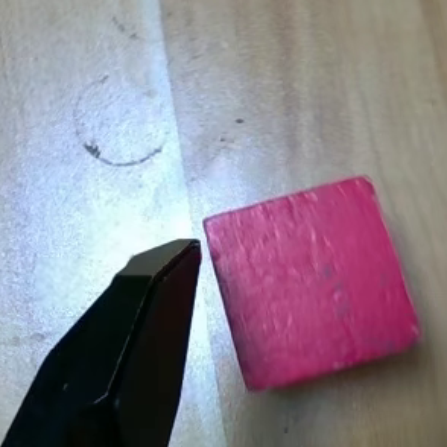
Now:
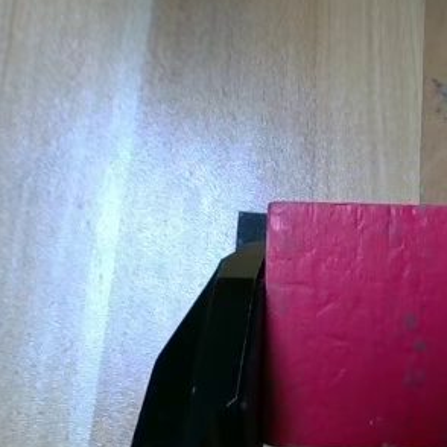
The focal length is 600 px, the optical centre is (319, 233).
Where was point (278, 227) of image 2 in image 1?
moved
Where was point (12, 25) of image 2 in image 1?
out of view
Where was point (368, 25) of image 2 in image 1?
out of view
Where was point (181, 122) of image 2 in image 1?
out of view
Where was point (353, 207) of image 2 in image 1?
moved
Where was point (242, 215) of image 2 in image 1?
out of view
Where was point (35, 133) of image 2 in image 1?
out of view
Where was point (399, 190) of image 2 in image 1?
out of view
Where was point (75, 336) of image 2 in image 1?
out of view
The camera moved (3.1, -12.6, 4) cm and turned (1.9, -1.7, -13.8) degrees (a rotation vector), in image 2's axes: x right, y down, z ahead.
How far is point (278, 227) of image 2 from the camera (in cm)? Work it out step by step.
Same point in image 1: it moved, so can't triangulate
Depth by eye ≈ 10.8 cm
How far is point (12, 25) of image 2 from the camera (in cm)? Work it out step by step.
Same point in image 1: out of view, so can't triangulate
Depth by eye ≈ 17.9 cm
